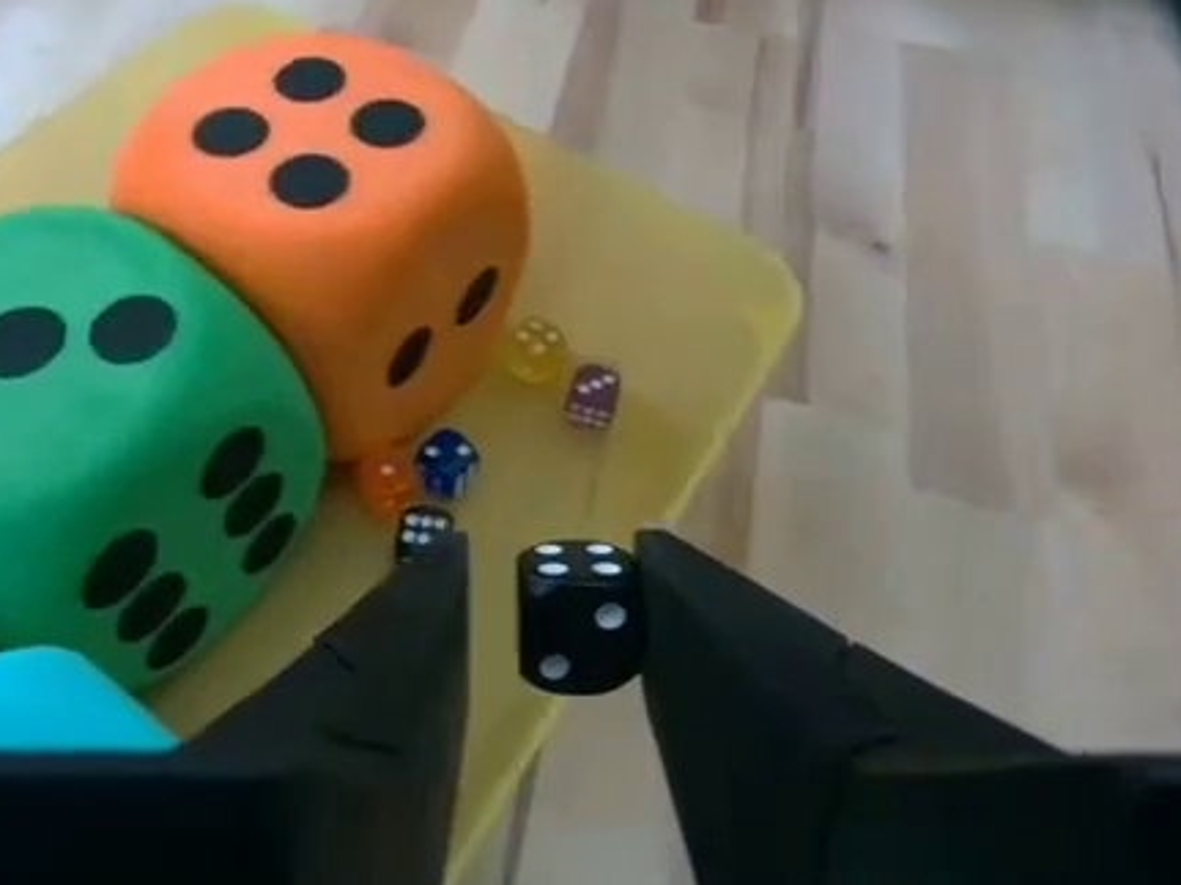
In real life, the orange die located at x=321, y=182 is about 10.5 centimeters long.
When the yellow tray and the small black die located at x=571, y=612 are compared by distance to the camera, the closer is the small black die.
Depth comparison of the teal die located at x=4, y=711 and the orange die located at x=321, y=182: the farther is the orange die.
